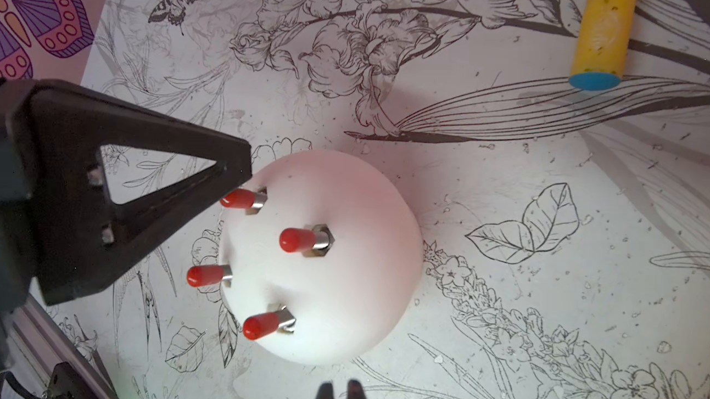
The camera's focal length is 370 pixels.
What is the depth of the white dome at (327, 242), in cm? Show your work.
Actual span: about 10.4 cm
Opposite edges: (243, 334), (387, 178)
Apparent span = sqrt((387 - 243)^2 + (334 - 178)^2) = 212 px
Distance from the camera = focal length * actual span / apparent span = 370 * 10.4 / 212 = 18.2 cm
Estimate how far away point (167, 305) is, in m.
0.371
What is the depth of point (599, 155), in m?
0.218
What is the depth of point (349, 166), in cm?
19.8
